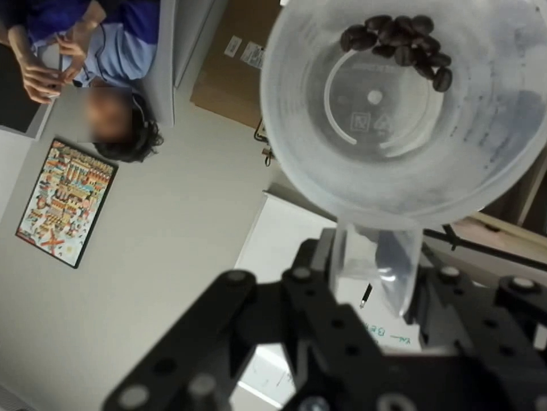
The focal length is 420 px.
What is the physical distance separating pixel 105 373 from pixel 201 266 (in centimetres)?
75.7

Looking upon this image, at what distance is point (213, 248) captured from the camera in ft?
7.078

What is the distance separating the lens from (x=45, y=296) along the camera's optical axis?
7.510 ft

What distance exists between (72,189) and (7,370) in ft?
3.424

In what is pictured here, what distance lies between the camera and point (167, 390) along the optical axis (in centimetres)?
8.3

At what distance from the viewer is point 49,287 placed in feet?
7.515

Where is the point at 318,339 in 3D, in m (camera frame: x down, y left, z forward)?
(0.029, -0.010, 0.092)

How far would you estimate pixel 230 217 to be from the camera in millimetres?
2158

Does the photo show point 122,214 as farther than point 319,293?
Yes

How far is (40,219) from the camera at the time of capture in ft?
7.671

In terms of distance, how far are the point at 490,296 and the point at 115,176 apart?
7.725ft

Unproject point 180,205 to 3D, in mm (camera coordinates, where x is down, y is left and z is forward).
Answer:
(-2, 486, 2205)

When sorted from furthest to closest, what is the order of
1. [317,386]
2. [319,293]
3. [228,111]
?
[228,111] → [319,293] → [317,386]

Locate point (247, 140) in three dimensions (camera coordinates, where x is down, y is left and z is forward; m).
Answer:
(-0.340, 0.138, 2.182)

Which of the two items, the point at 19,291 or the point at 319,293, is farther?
the point at 19,291

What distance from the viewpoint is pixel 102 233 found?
2263 millimetres

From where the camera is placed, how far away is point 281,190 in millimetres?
2127

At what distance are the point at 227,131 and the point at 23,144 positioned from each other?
3.747ft

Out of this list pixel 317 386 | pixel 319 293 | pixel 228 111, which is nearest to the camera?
pixel 317 386

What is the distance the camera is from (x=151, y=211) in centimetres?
222.8

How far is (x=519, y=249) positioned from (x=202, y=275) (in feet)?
4.693

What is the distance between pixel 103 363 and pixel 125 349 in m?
0.143
